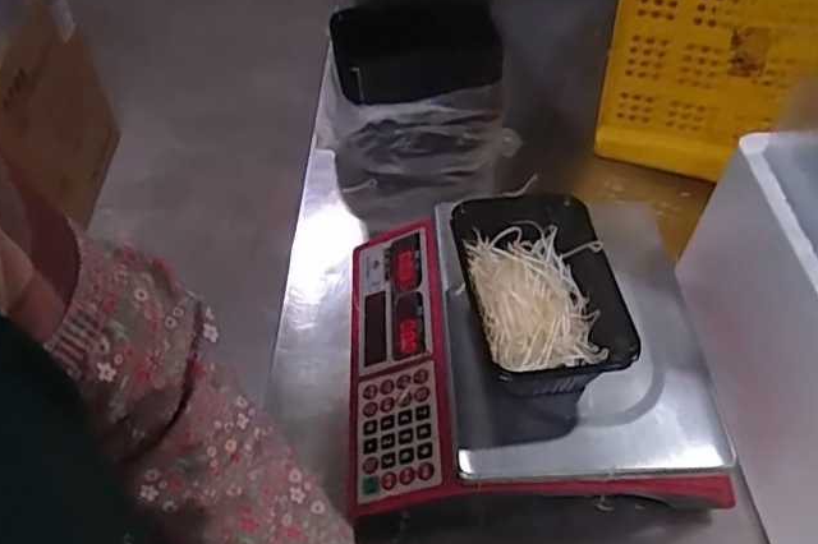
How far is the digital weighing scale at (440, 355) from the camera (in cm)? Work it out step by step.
Edges: (348, 451), (732, 451)
Real size ~ 34.7 cm
Size in pixels = 732 - 348 = 384 px
Focal length ~ 720 px
Distance from the camera = focal length * real size / size in pixels = 720 * 34.7 / 384 = 65.1 cm
